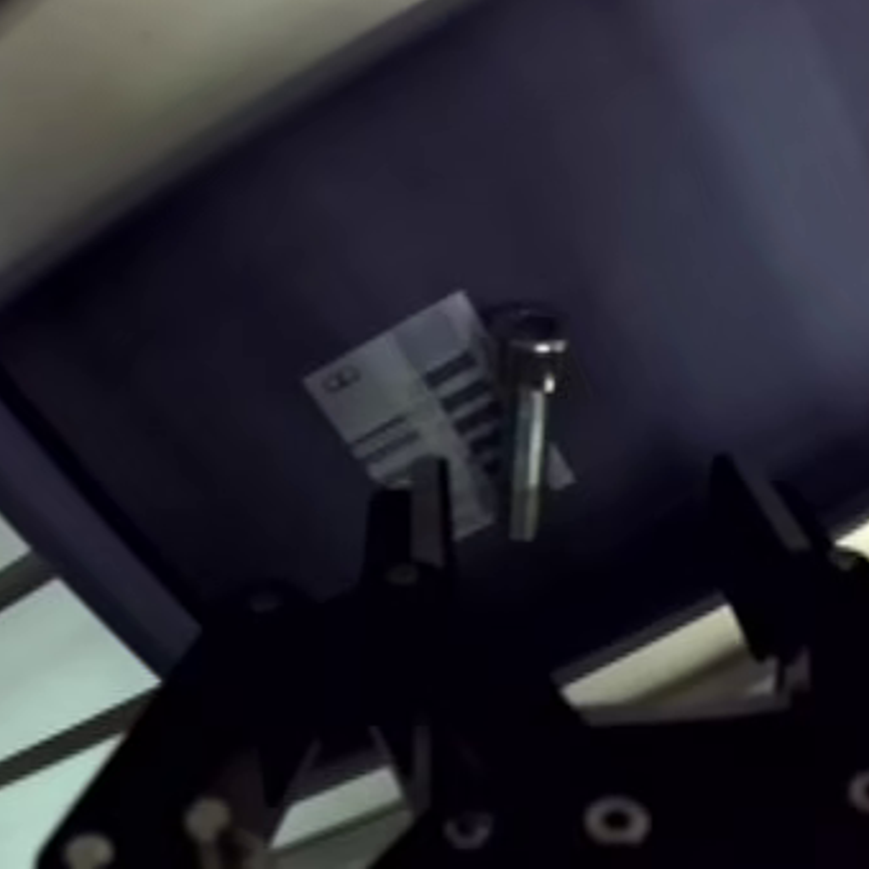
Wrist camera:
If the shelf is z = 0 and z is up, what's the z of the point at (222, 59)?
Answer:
about 0 mm
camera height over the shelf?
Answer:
about 176 mm
